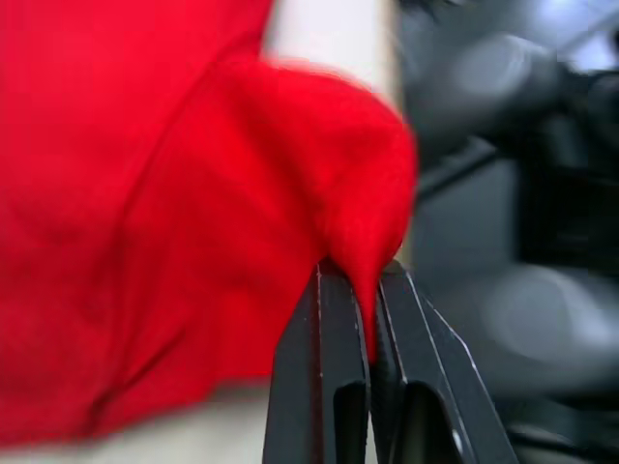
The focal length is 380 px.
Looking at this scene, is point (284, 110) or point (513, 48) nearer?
point (284, 110)

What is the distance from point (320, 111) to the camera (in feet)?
0.321

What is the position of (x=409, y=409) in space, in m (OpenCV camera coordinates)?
(0.016, 0.028, 0.060)

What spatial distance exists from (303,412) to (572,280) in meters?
0.302

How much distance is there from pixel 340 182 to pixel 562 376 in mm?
277

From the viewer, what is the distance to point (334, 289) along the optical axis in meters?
0.071

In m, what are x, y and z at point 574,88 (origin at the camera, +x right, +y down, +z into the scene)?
(0.225, -0.121, 0.319)

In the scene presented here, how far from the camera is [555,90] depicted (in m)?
0.325

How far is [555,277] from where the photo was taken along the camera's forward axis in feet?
0.949

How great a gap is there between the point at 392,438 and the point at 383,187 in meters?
0.047

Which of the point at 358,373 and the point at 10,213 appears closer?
the point at 358,373

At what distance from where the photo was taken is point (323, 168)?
3.69 inches

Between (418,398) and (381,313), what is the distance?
1.5 centimetres

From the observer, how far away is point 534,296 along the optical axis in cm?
29.1

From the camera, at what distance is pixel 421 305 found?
0.068m

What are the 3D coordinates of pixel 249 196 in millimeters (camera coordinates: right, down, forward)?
(-19, -11, 121)

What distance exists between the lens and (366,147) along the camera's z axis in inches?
3.50

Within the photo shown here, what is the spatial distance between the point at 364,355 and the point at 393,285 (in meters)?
0.015

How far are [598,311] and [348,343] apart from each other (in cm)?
28.6

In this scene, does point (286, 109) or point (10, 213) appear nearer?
point (286, 109)

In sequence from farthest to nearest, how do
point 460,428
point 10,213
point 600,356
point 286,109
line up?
point 600,356
point 10,213
point 286,109
point 460,428

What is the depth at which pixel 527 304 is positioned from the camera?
29.2 centimetres

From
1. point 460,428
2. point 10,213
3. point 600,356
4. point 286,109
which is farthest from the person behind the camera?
point 600,356
